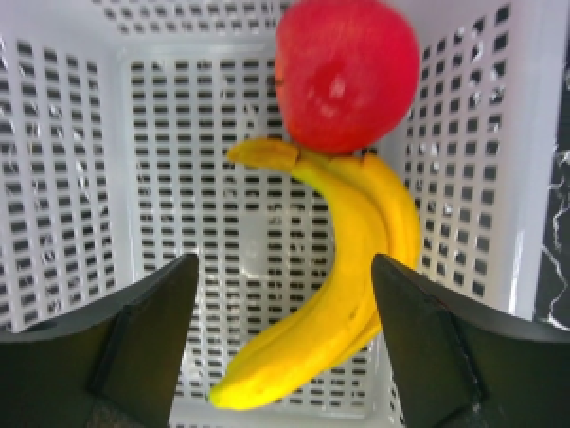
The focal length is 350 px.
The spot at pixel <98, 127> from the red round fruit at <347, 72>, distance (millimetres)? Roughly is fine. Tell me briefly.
approx 164 millimeters

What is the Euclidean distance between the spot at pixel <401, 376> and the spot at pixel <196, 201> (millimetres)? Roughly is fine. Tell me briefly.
Close to 181 millimeters.

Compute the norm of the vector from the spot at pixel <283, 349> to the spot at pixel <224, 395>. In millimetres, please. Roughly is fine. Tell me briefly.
Straight line: 48 millimeters.

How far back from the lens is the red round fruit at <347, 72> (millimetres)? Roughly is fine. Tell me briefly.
Maybe 154 millimeters.

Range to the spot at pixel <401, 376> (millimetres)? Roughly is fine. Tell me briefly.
It's roughly 114 millimeters from the lens.

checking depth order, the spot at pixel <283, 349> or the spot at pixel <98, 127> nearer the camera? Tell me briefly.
That's the spot at pixel <283, 349>.

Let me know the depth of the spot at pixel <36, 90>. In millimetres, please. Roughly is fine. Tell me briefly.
Estimated at 185 millimeters.

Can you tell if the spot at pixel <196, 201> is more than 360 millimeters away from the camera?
No

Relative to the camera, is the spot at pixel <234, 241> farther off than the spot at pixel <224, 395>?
Yes

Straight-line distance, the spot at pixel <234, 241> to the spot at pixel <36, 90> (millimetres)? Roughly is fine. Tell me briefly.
About 145 millimeters apart.

